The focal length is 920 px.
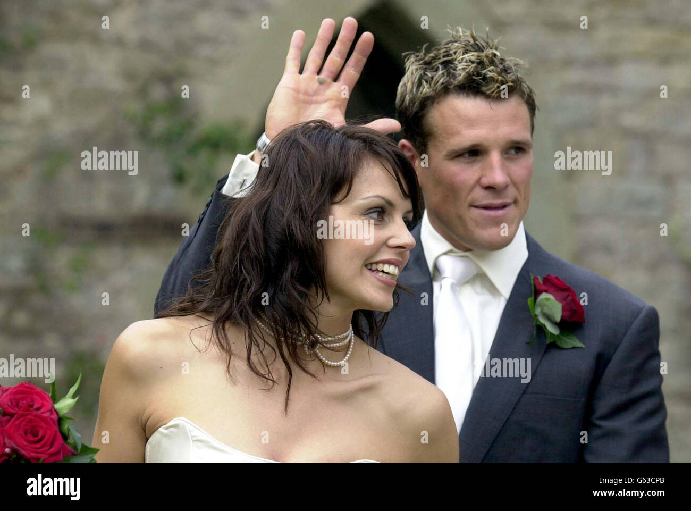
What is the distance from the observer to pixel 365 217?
2.48 m

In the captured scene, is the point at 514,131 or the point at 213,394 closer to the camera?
the point at 213,394

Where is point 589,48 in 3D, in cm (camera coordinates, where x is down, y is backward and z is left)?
(-137, -607, -161)

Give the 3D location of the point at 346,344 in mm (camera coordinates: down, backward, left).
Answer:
(257, -2654, -2)

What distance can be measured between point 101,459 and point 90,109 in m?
3.78

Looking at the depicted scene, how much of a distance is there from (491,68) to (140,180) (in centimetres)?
328

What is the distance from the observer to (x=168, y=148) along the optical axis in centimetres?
578

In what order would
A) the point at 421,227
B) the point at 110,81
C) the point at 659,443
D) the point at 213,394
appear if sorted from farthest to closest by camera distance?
the point at 110,81
the point at 421,227
the point at 659,443
the point at 213,394

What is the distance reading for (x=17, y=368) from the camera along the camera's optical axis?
19.0 ft

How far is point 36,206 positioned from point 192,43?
1.42m

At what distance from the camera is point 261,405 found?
243 cm

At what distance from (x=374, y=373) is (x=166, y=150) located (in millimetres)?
3497

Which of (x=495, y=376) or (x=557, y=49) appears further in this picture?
(x=557, y=49)

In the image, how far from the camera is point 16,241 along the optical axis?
572 cm

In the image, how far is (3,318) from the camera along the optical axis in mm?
5758

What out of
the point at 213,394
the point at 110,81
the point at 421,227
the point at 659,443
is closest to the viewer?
the point at 213,394

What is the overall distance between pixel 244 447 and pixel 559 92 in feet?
14.4

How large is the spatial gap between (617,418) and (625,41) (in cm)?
383

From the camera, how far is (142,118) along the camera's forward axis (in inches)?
227

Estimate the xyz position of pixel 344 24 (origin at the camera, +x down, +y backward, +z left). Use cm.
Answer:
(-81, -321, 0)

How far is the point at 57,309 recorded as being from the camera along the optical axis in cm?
580

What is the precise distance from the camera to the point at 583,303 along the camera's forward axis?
310 cm

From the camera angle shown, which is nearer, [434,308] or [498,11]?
[434,308]
